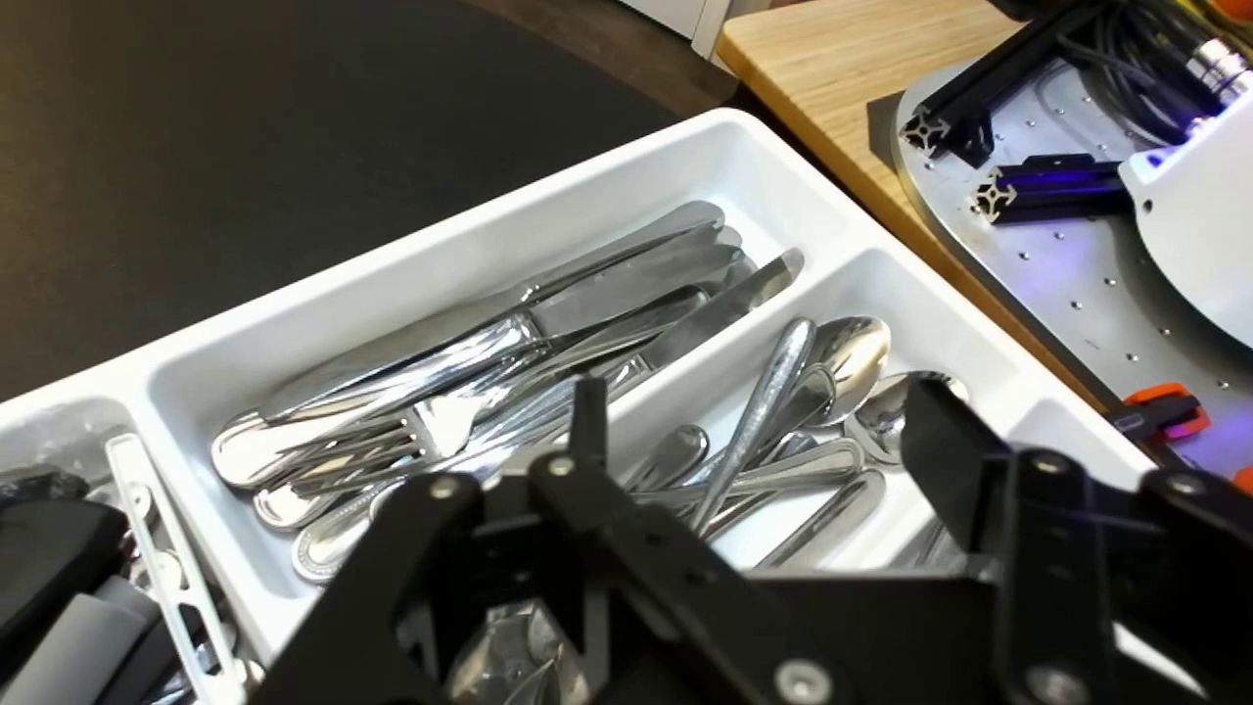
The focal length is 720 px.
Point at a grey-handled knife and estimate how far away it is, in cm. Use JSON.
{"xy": [380, 355], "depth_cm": 26.2}
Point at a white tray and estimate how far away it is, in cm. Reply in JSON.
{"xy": [193, 378], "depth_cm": 22.3}
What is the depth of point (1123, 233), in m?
0.457
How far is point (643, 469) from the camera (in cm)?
26.8
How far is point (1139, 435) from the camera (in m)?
0.322
